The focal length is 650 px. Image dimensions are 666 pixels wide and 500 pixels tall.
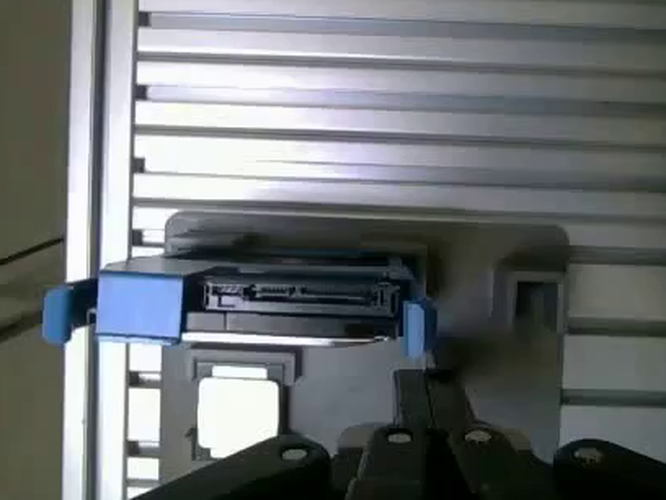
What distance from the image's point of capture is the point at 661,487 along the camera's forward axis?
8.8 cm

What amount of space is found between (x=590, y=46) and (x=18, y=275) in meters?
1.163

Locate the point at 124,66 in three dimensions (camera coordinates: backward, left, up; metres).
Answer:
(-0.357, 0.115, 0.102)

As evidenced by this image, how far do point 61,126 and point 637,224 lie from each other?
109.9 cm

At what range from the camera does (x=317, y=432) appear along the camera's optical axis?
1.169 feet

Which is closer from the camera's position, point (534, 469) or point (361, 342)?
point (534, 469)

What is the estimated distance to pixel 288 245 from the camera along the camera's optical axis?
1.150 ft

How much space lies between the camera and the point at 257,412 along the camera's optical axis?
34.4 cm

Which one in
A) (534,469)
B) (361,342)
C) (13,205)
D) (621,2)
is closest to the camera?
(534,469)

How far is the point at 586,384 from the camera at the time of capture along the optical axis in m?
0.353

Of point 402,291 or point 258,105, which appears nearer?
point 402,291

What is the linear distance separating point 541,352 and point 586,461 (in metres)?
0.264

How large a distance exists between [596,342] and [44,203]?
1.101 metres

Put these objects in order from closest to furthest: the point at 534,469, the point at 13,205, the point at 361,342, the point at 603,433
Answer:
1. the point at 534,469
2. the point at 361,342
3. the point at 603,433
4. the point at 13,205

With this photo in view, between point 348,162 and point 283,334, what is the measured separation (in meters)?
0.167

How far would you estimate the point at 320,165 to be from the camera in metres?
0.353

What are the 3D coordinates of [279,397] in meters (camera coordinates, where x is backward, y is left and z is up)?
(-0.341, 0.027, -0.075)

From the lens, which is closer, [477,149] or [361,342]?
[361,342]

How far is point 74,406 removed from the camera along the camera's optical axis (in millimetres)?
373

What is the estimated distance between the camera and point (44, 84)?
3.897ft

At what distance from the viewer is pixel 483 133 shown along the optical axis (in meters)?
0.344

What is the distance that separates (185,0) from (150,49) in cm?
3.3

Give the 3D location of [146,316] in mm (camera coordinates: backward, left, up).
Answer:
(-201, 56, -20)
